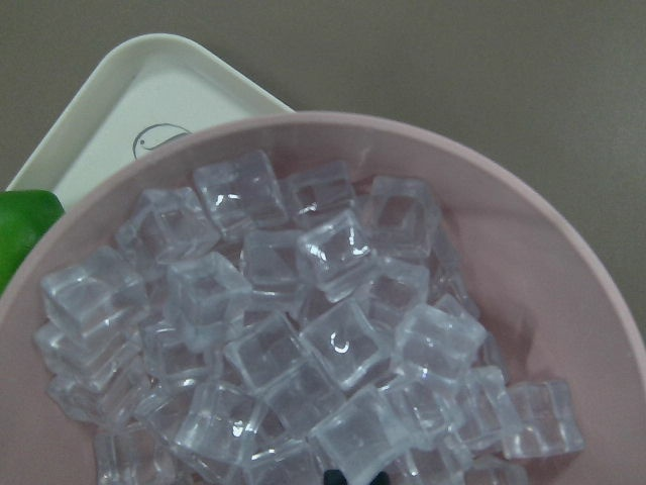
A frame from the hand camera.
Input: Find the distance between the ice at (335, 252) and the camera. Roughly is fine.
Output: 0.16 metres.
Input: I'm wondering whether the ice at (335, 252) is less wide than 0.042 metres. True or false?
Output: True.
